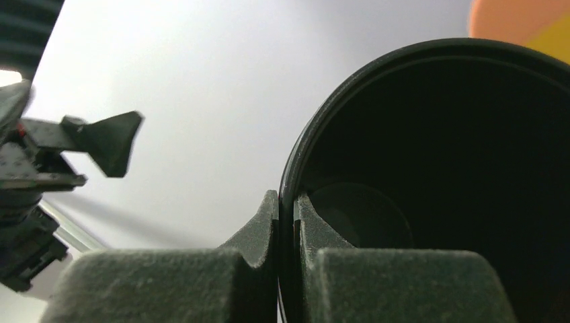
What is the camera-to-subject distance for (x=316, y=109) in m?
0.557

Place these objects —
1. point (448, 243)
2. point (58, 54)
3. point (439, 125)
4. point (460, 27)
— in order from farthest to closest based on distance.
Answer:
point (58, 54) > point (460, 27) > point (448, 243) > point (439, 125)

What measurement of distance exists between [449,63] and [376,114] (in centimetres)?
4.6

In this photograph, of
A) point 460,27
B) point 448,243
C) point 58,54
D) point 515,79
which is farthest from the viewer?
point 58,54

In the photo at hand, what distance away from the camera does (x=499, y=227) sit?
0.193 meters

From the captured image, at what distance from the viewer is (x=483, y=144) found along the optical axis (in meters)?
0.185

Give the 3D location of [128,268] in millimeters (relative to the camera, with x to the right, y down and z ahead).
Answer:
(-19, 12, 33)

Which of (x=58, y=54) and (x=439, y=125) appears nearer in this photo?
(x=439, y=125)

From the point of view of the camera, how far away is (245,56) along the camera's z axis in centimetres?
55.9

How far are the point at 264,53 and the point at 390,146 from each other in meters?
0.422

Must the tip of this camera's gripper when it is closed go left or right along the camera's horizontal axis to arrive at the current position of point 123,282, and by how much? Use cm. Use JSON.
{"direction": "left", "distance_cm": 1.7}

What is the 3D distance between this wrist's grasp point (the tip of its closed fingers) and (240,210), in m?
0.507

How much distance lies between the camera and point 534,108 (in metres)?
0.165

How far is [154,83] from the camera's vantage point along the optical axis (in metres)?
0.608

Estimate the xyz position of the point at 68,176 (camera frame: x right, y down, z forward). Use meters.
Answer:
(-0.222, 0.011, 0.286)

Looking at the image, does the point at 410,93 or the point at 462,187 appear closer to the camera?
the point at 410,93

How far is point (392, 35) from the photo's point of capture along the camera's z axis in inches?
19.83

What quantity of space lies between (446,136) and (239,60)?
46.2 cm

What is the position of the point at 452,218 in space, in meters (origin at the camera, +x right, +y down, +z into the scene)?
(0.116, 0.038, 0.207)

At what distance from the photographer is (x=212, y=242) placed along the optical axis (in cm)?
67.1

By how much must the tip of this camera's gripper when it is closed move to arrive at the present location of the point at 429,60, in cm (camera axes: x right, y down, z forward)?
(7.6, -7.2, 0.4)

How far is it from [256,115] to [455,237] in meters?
0.445

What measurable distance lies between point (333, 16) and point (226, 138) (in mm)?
308

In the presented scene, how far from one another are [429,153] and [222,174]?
1.616 feet

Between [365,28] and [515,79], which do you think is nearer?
[515,79]

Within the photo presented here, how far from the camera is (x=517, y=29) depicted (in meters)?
0.295

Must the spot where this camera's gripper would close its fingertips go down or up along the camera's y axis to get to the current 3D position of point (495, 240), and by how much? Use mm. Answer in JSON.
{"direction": "down", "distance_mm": 35}
